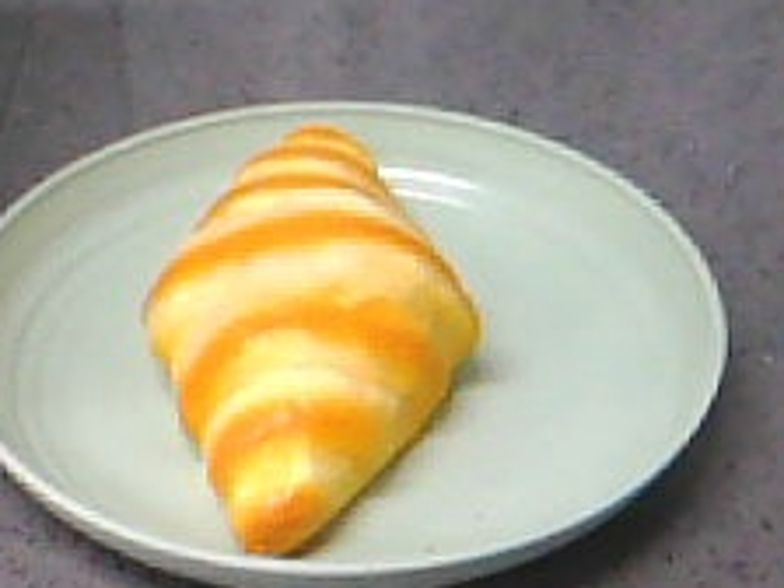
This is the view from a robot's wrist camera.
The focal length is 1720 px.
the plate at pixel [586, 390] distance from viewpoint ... 442 mm
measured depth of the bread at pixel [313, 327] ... 408 mm
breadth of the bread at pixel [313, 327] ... 75 mm
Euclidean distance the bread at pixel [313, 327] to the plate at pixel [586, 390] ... 81 mm
